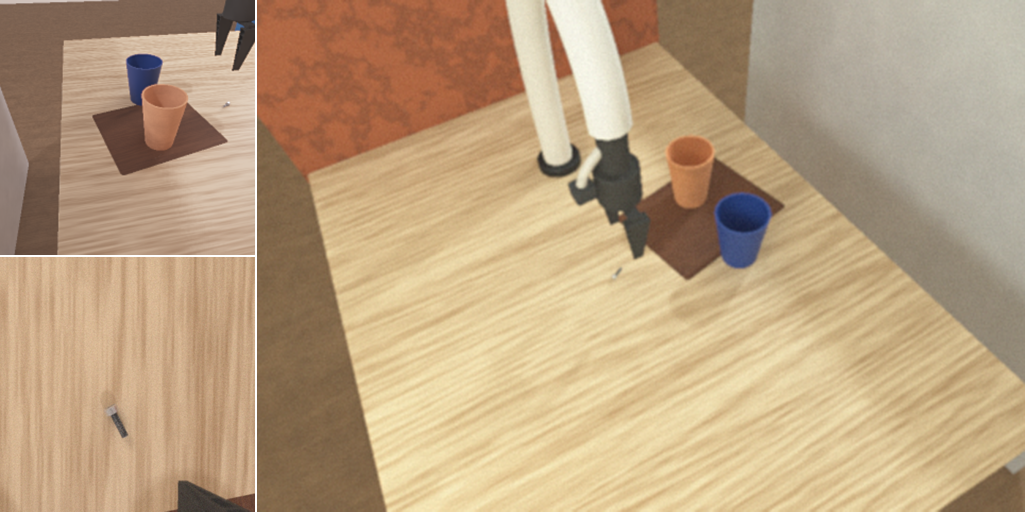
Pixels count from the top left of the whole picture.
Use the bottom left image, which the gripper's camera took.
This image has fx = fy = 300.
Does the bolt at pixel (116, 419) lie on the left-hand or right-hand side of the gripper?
Right.

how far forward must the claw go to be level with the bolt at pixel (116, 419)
10.5 cm.

